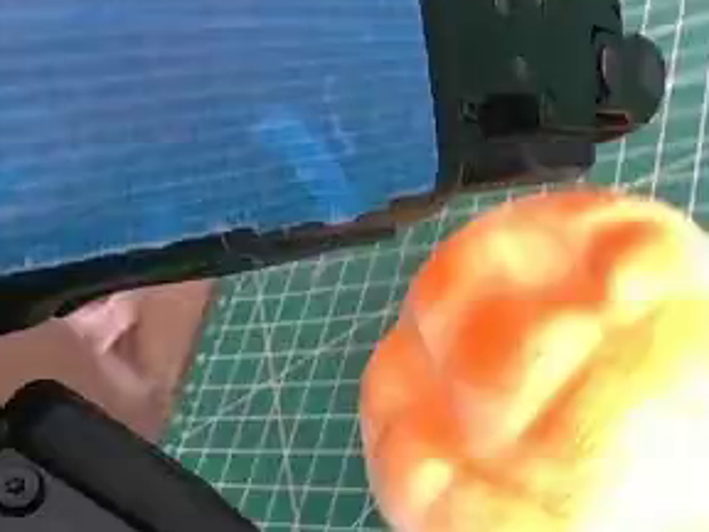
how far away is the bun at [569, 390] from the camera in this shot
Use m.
0.153 m

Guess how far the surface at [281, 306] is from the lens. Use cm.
27.7 cm

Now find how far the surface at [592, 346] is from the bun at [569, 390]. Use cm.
0.8 cm

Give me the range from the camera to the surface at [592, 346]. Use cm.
15.4 cm

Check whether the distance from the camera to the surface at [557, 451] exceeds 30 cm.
no

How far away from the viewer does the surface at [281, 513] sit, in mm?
233 mm

